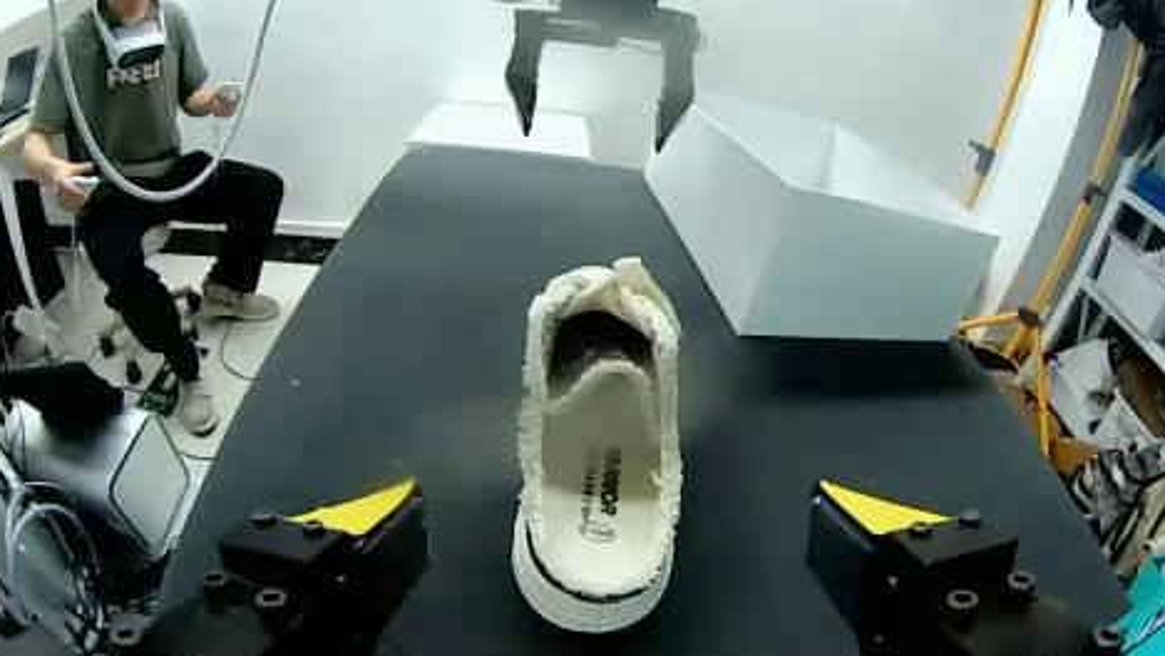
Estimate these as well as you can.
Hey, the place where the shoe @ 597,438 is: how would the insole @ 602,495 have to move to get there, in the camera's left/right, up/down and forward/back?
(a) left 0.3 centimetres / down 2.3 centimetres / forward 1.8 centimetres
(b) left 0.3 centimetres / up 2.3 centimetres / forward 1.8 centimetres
(b)
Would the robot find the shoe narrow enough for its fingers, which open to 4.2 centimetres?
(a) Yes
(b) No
(b)
